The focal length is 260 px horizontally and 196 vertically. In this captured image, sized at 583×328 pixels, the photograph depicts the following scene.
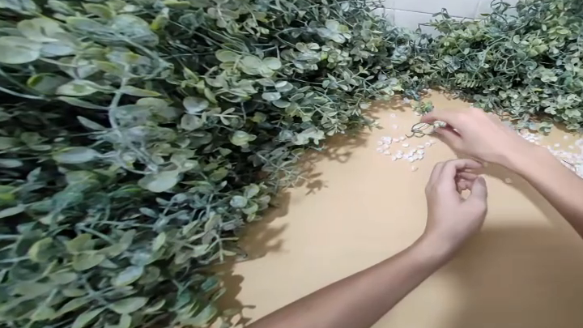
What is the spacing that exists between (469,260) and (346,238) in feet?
0.457

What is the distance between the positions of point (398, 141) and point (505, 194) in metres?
0.185

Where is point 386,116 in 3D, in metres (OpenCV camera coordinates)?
(0.133, -0.095, 0.421)

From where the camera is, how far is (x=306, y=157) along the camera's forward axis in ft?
1.360

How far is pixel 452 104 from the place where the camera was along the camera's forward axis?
1.349ft

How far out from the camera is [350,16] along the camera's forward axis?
13.37 inches

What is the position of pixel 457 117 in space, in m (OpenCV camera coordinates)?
(0.160, -0.060, 0.245)

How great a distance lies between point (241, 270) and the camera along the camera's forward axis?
0.355m

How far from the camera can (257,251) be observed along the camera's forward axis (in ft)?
1.182

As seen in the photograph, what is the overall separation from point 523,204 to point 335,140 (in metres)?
0.293

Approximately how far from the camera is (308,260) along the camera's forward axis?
337 mm

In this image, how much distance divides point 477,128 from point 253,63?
230mm

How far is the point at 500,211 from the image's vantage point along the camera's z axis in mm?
283

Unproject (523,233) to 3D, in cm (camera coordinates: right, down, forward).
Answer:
(24.9, 12.3, 25.5)

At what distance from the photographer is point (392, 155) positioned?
374 mm

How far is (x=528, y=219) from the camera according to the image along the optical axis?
0.261 meters
